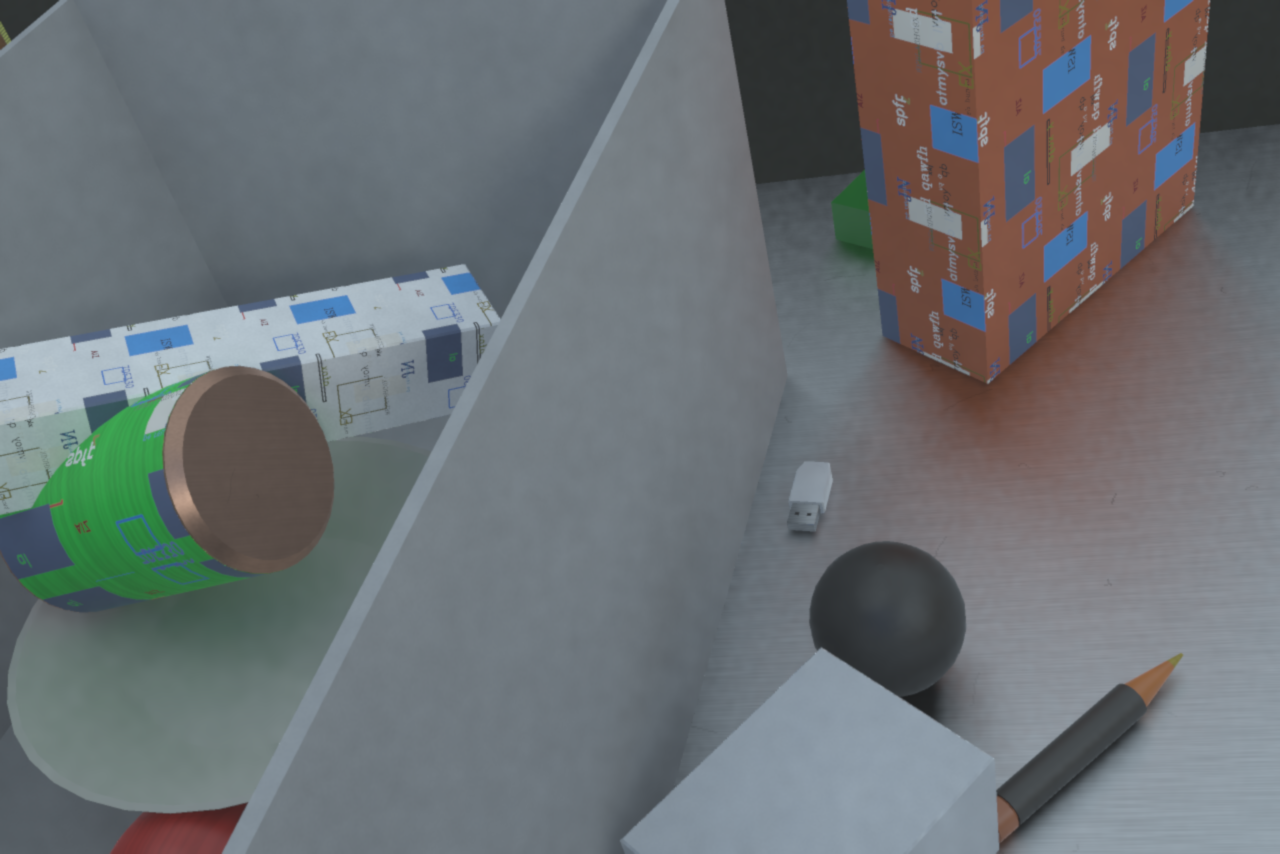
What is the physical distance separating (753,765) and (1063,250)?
30.8cm

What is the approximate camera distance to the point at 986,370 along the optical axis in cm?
61.5

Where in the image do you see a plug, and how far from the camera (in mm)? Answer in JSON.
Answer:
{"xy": [809, 495], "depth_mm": 581}

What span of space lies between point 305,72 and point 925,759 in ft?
1.29

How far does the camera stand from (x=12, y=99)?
57.1 cm

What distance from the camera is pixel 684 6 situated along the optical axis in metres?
0.48

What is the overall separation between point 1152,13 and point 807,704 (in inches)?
13.69

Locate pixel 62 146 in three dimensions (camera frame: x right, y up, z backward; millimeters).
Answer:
(-256, 124, -600)

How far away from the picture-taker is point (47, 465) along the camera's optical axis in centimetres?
47.7

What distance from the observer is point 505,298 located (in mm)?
660

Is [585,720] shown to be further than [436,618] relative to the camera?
Yes

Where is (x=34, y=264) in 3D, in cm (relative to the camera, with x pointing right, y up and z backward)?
(-26.2, 7.0, -58.6)

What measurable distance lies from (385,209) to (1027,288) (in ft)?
0.98

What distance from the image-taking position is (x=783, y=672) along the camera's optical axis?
1.717ft

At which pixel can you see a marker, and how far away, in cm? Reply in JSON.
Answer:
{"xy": [1077, 747], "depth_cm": 46.0}

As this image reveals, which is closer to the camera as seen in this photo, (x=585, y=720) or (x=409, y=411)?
(x=585, y=720)

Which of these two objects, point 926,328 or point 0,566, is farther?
point 926,328

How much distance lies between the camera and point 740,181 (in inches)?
22.00

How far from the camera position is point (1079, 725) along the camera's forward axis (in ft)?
1.53
